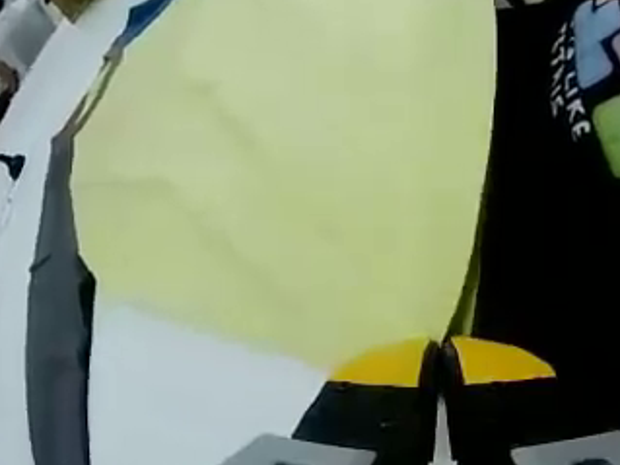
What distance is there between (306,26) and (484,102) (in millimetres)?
135

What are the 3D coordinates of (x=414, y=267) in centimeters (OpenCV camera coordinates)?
(3.6, 1.3, 14.0)

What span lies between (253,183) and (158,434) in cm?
13.5

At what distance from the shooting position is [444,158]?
0.149m

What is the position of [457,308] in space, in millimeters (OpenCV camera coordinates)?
(47, 26, 128)

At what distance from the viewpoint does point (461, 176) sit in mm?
142

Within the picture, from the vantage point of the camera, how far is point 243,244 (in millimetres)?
185

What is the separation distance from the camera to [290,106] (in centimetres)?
20.6

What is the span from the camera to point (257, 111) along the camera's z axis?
21.8 centimetres

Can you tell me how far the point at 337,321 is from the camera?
0.148 m

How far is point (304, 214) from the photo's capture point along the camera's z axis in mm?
173

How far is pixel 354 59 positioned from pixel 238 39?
0.372ft

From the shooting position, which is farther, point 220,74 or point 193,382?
point 220,74

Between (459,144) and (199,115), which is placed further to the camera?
(199,115)

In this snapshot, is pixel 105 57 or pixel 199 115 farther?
pixel 105 57

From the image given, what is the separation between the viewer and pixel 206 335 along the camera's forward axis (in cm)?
17.8

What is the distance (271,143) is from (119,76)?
0.878 ft
